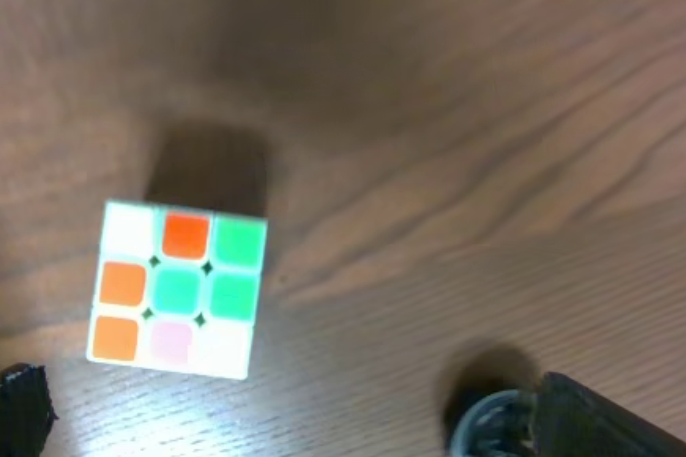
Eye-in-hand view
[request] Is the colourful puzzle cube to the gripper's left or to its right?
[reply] left
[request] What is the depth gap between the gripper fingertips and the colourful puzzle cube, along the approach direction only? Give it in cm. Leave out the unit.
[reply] 8.3
